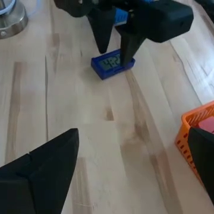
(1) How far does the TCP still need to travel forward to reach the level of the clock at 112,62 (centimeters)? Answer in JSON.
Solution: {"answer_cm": 21.3}
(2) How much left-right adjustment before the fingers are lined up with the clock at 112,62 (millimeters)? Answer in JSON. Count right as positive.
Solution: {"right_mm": -25}
